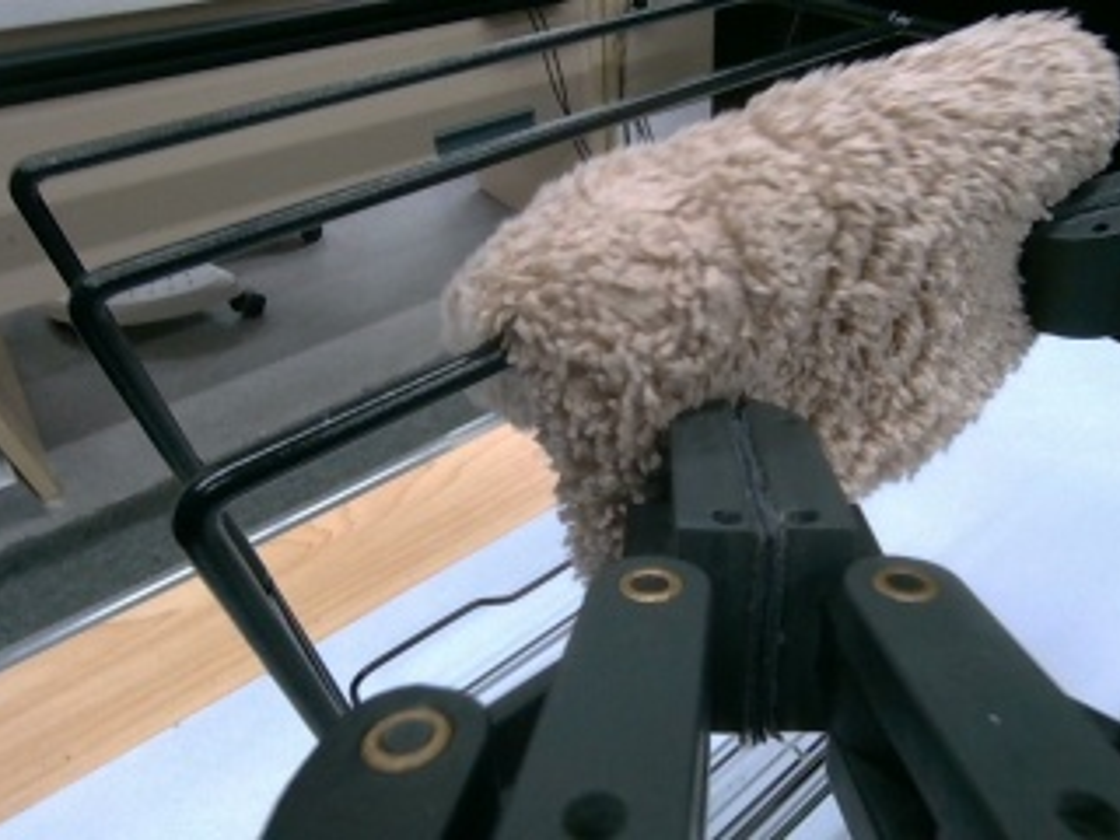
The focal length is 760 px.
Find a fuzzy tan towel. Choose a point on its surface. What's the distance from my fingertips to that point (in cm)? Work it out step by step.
Where the fingertips would meet: pixel (720, 470), depth ≈ 11.4 cm
Fuzzy tan towel: pixel (764, 257), depth ≈ 10.5 cm
Ahead = object depth − fingertip depth = 10.5 − 11.4 = -0.9 cm
Right of the fingertips ≈ 0.5 cm
Down from the fingertips ≈ -3.0 cm
Total distance = √(ahead² + right² + down²) = √((-0.9)² + 0.5² + (-3.0)²) = 3.2 cm
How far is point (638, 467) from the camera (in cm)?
11.0
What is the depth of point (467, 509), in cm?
44.6
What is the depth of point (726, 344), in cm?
10.7
